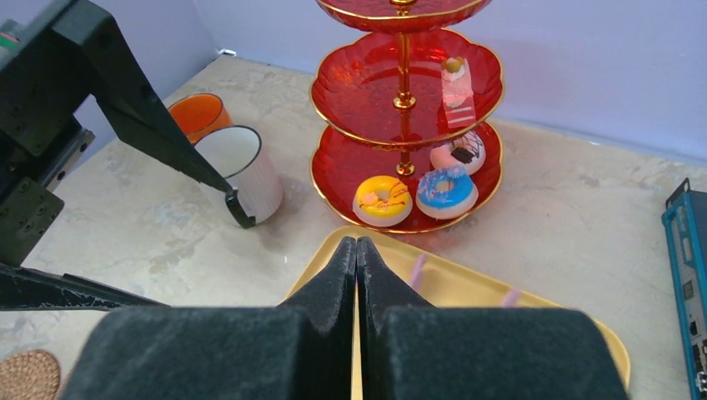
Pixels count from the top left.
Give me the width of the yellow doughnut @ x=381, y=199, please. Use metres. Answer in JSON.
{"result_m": 0.067}
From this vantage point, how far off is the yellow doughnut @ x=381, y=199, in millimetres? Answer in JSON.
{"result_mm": 414}
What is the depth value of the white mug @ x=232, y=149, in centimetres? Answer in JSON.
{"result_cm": 43.7}
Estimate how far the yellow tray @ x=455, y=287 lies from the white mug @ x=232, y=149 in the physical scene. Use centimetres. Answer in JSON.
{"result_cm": 30.2}
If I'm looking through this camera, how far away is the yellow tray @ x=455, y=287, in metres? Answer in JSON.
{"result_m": 0.372}
